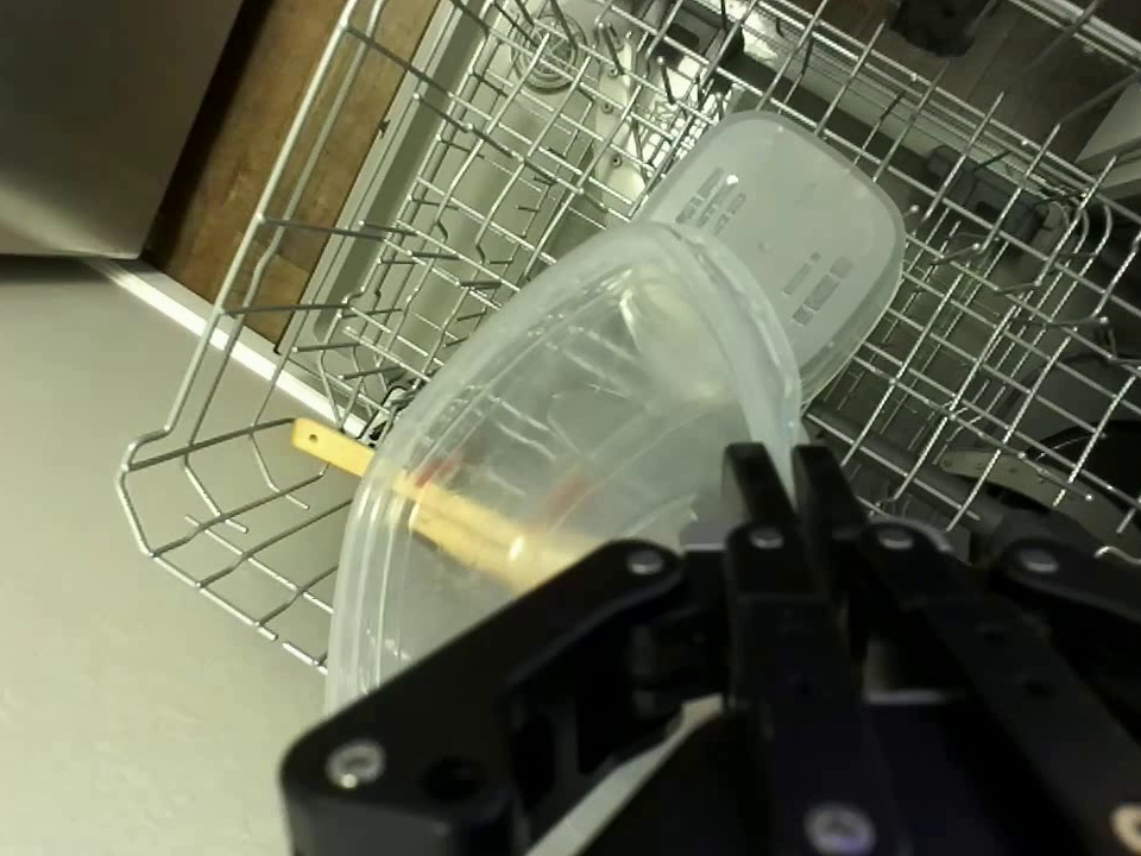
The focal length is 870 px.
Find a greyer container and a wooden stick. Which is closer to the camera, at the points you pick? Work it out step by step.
Greyer container: pixel (801, 215), depth ≈ 49.9 cm
Wooden stick: pixel (333, 446), depth ≈ 66.9 cm
Comparison: 49.9 < 66.9
Answer: greyer container
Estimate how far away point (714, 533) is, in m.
0.133
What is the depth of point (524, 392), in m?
0.222
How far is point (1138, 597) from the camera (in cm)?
11.3
